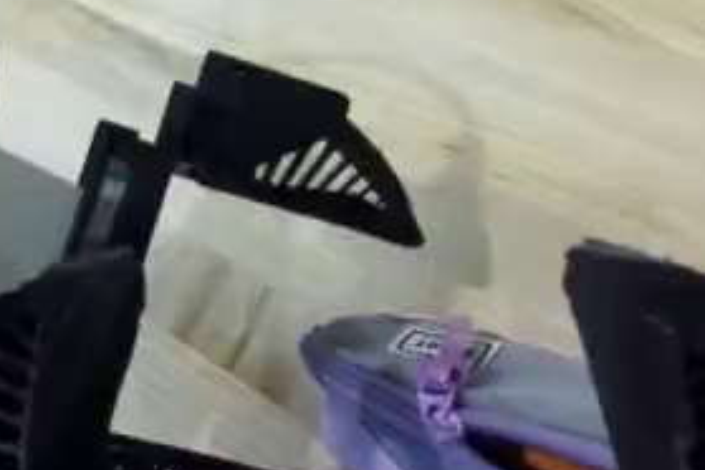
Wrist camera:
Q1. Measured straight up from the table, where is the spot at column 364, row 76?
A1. 0.0 in

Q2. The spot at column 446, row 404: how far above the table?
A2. 4.1 in

